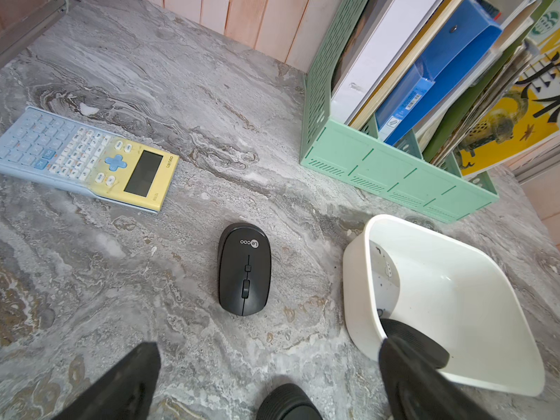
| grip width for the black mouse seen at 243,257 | 54 mm |
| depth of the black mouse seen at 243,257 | 245 mm |
